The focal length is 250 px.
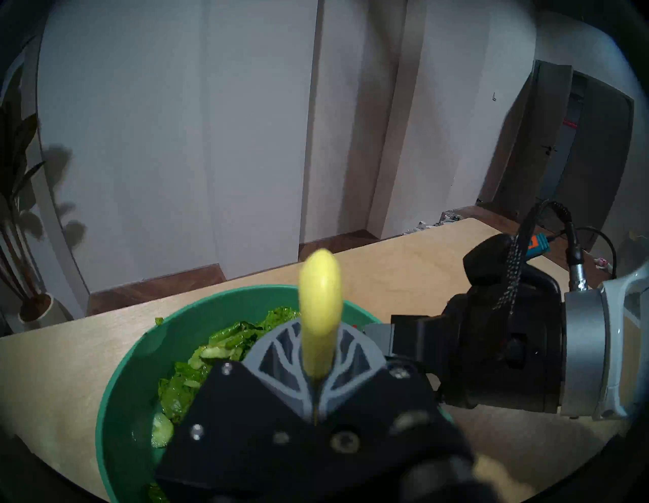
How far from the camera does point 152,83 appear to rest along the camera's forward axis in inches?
37.35

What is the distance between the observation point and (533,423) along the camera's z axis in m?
0.210

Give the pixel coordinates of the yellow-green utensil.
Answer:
[319, 301]

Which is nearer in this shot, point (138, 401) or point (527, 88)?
point (138, 401)

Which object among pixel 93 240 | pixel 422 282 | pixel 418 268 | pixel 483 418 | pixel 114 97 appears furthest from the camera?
pixel 93 240

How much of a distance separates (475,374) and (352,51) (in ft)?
5.882

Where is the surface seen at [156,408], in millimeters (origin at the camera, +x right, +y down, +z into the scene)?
(-141, 138, 185)

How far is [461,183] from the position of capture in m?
2.839

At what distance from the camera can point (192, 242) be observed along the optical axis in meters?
1.437

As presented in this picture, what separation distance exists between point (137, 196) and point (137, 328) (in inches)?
46.71

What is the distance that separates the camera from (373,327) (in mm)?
147

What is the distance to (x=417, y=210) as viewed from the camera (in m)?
2.193

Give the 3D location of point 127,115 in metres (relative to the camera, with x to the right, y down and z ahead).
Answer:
(-0.871, -0.609, 0.959)

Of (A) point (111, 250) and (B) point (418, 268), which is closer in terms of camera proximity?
(B) point (418, 268)

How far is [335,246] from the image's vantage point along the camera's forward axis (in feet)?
6.455

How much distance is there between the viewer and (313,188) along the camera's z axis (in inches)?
67.92

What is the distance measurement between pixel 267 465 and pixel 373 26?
6.483 ft

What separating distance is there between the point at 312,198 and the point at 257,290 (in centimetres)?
156.7
